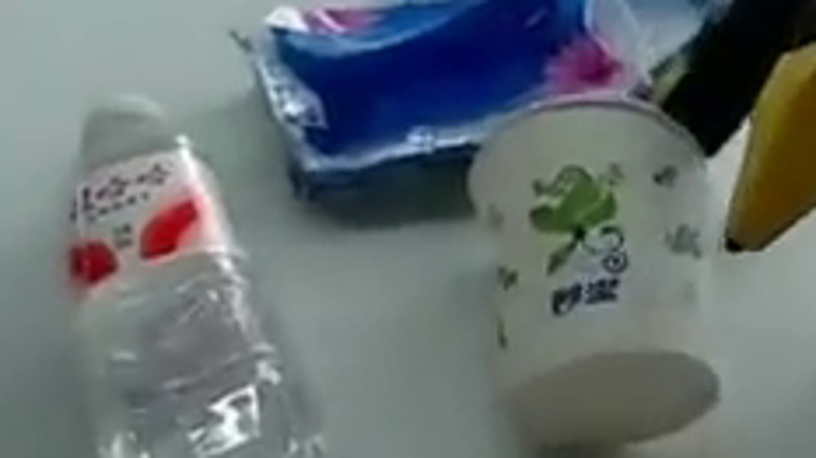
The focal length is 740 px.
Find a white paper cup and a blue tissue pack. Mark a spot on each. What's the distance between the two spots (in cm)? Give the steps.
White paper cup: pixel (590, 183), depth ≈ 18.9 cm
Blue tissue pack: pixel (393, 85), depth ≈ 27.7 cm
Offset in the image plane ≈ 6.7 cm
Depth offset = 27.7 - 18.9 = 8.8 cm
Straight-line distance = sqrt(offset in the image plane^2 + depth offset^2) = sqrt(6.7^2 + 8.8^2) = 11.1 cm
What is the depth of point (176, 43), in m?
0.378
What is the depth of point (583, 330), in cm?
16.6
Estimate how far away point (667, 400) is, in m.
0.173
